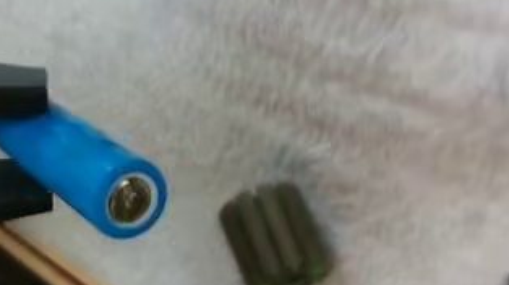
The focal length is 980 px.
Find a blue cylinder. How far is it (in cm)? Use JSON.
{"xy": [114, 187], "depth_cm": 20.6}
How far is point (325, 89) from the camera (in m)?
0.458
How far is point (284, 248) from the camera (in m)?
0.425
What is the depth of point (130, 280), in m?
0.531
